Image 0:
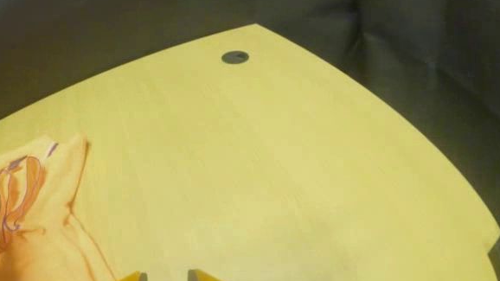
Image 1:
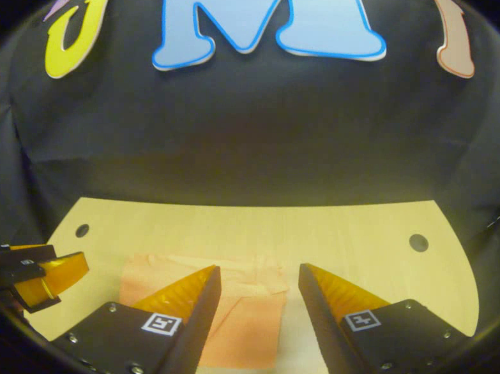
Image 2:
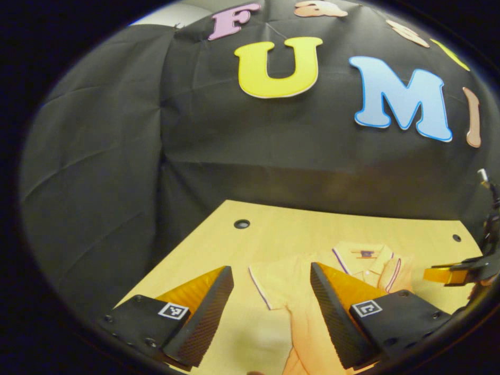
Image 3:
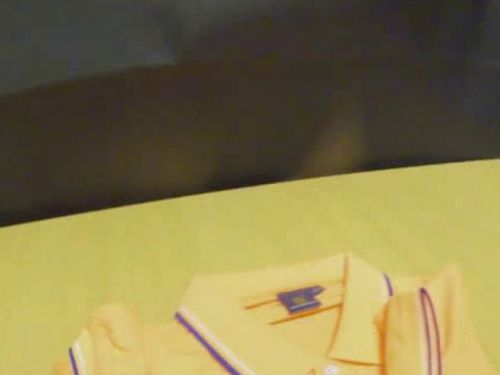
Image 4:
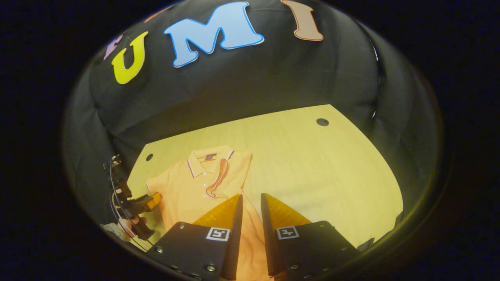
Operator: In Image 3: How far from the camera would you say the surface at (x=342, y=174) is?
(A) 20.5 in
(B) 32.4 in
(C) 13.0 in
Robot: (A)
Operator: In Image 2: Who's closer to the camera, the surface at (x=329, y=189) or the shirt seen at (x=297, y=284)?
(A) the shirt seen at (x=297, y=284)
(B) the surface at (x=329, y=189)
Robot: (A)
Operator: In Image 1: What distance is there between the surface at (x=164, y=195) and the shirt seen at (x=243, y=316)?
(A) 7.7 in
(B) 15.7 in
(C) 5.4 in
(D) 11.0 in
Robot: (B)
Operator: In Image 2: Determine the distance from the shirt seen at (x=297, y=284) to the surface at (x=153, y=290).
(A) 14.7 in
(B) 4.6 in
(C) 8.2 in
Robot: (A)
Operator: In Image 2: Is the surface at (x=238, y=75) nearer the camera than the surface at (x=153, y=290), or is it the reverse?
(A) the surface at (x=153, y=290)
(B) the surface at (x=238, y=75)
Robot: (A)
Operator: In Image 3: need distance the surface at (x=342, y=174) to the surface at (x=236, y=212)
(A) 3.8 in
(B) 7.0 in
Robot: (B)
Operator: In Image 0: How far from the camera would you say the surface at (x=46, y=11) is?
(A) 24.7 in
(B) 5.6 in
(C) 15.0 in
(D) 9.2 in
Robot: (C)
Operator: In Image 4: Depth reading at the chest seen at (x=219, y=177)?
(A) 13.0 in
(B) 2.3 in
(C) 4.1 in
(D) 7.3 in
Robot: (A)
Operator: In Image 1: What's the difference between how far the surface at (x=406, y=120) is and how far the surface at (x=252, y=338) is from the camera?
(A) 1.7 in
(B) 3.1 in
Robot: (A)
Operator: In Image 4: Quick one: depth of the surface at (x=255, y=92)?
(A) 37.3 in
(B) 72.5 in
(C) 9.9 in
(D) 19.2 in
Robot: (D)
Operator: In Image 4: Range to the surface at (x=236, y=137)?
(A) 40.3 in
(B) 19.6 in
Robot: (B)
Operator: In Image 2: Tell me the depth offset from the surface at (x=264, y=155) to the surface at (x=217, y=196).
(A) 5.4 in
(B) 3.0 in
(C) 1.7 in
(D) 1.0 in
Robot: (A)
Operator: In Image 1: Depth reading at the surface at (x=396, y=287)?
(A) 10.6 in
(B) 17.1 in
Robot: (A)
